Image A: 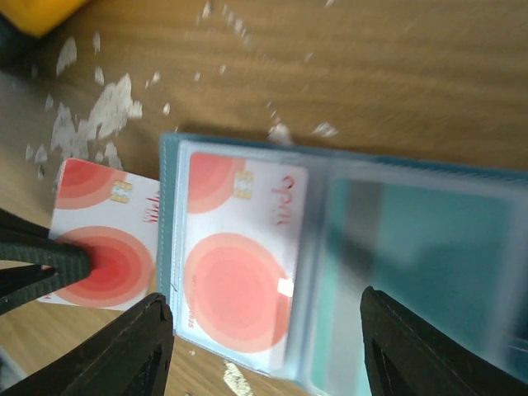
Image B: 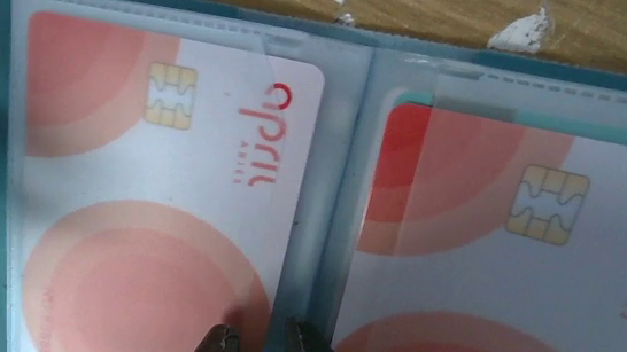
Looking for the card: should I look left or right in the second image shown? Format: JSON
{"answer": "left"}
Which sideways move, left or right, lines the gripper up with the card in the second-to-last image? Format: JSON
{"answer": "left"}
